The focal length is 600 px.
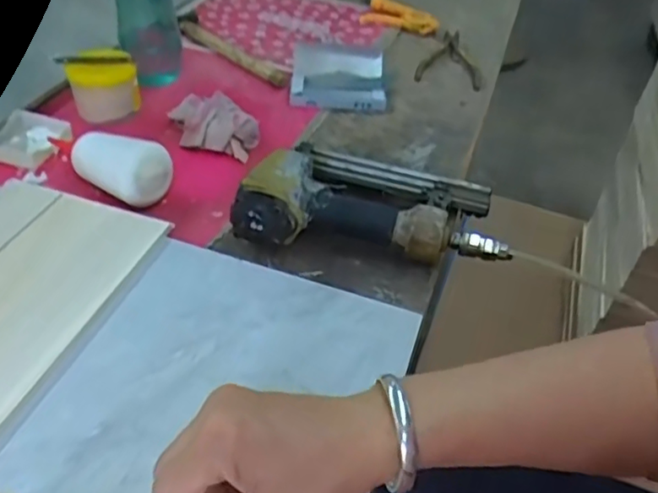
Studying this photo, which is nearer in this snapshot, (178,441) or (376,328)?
(178,441)

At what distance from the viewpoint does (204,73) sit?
0.841 metres

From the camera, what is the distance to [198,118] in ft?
2.308

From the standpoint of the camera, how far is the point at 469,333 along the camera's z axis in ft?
2.651

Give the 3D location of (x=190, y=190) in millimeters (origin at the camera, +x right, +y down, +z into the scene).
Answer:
(-157, -64, 685)

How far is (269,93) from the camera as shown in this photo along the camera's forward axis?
2.620 ft

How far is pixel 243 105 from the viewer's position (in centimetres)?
78.0

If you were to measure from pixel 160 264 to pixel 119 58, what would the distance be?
328 millimetres

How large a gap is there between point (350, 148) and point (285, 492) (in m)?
0.497

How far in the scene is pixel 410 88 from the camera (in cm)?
83.9

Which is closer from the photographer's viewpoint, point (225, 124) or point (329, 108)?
point (225, 124)

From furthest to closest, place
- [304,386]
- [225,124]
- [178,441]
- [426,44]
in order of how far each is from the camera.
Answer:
1. [426,44]
2. [225,124]
3. [304,386]
4. [178,441]

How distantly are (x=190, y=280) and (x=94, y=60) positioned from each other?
1.166 ft

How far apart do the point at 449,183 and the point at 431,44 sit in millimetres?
406

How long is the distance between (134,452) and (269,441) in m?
0.169

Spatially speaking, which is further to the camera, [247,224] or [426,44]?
[426,44]

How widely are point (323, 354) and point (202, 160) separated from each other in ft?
1.022

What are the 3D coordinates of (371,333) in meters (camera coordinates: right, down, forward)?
(0.035, 0.071, 0.496)

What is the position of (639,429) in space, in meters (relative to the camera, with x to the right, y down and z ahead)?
(0.154, 0.091, 0.299)

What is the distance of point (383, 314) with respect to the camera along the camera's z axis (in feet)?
1.680

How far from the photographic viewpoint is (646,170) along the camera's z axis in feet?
2.515

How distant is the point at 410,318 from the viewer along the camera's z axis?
1.684 ft

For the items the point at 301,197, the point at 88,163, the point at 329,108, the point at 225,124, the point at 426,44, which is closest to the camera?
the point at 301,197
